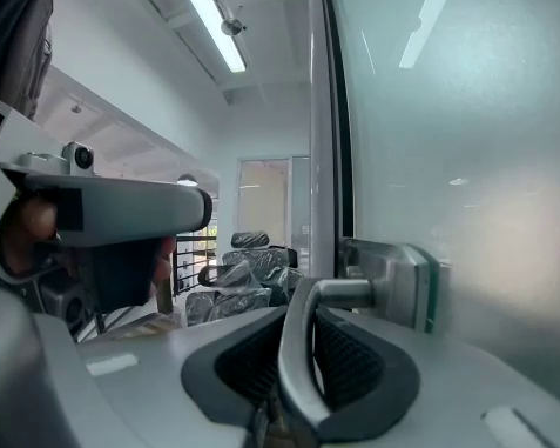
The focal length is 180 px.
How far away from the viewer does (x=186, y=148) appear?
2.69 m

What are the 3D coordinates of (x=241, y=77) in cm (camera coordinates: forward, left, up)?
(282.7, 83.3, 278.5)

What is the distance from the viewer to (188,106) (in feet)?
8.06

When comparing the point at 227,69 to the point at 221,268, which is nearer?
the point at 221,268

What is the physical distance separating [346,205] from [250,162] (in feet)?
12.02

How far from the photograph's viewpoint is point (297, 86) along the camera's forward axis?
322.7 cm

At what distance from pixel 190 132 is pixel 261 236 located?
234.1 centimetres

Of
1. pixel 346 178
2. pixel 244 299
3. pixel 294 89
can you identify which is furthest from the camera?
pixel 294 89

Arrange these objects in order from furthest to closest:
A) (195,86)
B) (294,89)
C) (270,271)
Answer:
(294,89), (195,86), (270,271)

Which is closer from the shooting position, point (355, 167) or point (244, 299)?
point (355, 167)

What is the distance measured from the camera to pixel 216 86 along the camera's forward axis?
9.886 ft

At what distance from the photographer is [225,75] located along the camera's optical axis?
108.86 inches

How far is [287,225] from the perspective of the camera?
3483 millimetres

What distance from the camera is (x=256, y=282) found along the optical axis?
3.584 feet

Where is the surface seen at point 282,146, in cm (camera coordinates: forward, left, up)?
(341.0, -2.0, 156.2)

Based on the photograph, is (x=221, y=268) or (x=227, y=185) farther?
(x=227, y=185)

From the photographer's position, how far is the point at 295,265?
177.3 cm

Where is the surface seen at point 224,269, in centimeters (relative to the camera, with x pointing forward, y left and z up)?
(113.4, 36.1, -29.6)

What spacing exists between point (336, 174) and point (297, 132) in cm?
358.4

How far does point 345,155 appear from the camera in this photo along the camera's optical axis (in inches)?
9.75

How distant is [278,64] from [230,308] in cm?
372.1

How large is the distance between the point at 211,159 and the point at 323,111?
3843 mm

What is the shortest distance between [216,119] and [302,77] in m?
1.94
